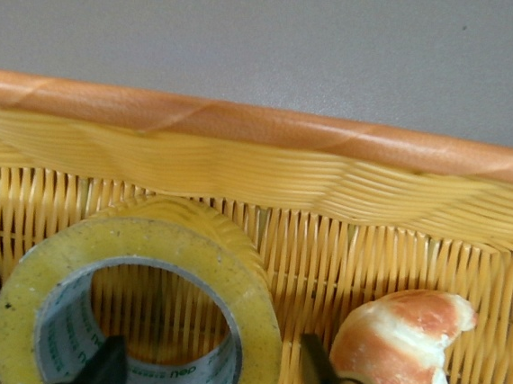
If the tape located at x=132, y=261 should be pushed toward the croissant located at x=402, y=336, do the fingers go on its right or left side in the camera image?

Left.

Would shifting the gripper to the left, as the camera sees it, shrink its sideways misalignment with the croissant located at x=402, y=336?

No.

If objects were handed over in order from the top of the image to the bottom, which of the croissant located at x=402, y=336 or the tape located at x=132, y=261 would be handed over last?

The croissant.

